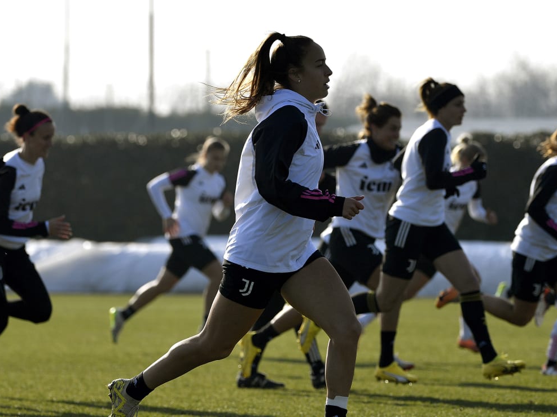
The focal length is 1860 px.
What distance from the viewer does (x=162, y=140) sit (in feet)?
146

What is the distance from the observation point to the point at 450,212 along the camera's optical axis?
19.3m

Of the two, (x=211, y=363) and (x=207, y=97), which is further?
(x=211, y=363)

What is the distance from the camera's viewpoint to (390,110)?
14834 millimetres

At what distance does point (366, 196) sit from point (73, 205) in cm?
3014

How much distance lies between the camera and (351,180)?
14952 millimetres

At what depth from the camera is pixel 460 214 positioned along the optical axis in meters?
19.5

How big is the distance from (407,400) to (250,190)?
13.9ft

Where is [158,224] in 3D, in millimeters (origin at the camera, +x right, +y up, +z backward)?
(-2806, -375, -43351)

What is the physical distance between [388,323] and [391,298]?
976 mm

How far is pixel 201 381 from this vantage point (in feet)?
49.0

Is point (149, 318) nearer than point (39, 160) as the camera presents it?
No

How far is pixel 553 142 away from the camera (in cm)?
1459

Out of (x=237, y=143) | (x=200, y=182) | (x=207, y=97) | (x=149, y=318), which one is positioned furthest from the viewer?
(x=237, y=143)

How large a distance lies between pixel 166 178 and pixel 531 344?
4.51 m

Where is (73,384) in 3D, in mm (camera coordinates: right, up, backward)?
(-1592, -1366, -14434)

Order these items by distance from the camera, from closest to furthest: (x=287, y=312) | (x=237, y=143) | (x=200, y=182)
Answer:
1. (x=287, y=312)
2. (x=200, y=182)
3. (x=237, y=143)

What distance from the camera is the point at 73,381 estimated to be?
1475cm

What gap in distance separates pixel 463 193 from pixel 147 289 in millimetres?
3630

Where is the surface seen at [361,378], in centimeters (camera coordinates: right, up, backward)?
(67, -138, -1500)

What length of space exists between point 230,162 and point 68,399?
94.5 ft

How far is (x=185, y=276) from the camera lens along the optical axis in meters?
35.9

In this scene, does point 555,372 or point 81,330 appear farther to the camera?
point 81,330
